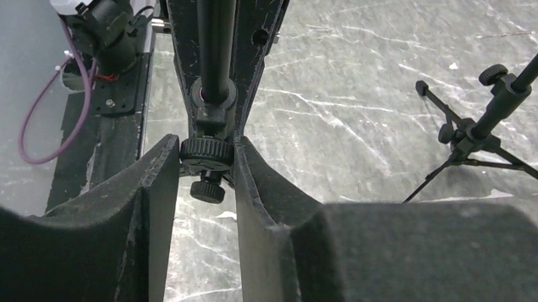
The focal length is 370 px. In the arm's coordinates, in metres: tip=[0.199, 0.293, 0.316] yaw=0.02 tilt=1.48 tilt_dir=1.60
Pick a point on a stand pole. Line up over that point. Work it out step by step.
Stand pole: at (216, 6)
Spot straight below the gripper: (205, 143)
Offset right in the image ≈ 0.016 m
Offset up in the image ≈ 0.005 m
Image right, in the arm's axes = (cos(yaw), sin(yaw)) = (cos(0.02), sin(0.02)) = (1.000, 0.020)
Image up, in the arm's axes = (-sin(yaw), cos(yaw)) = (-0.020, 1.000)
Move = offset right · image right + offset up · image up = 0.016 · (1.000, 0.020) + 0.005 · (-0.020, 1.000) = (0.016, 0.005) m
Goal = tip + move = (0.199, 0.293) + (0.016, 0.005) = (0.215, 0.298) m
Length of the move = √(0.016² + 0.005²) = 0.017 m
Already lined up (within 0.02 m)? 0.017 < 0.02, so yes
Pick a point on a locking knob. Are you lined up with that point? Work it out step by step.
Locking knob: at (205, 150)
Spot straight below the gripper: (205, 143)
Offset right in the image ≈ 0.001 m
Offset up in the image ≈ -0.005 m
Image right, in the arm's axes = (cos(yaw), sin(yaw)) = (cos(0.02), sin(0.02)) = (1.000, 0.020)
Image up, in the arm's axes = (-sin(yaw), cos(yaw)) = (-0.020, 1.000)
Move = offset right · image right + offset up · image up = 0.001 · (1.000, 0.020) + (-0.005) · (-0.020, 1.000) = (0.001, -0.005) m
Goal = tip + move = (0.199, 0.293) + (0.001, -0.005) = (0.200, 0.288) m
Length of the move = √(0.001² + (-0.005)²) = 0.005 m
Lined up (within 0.02 m)? 0.005 < 0.02, so yes
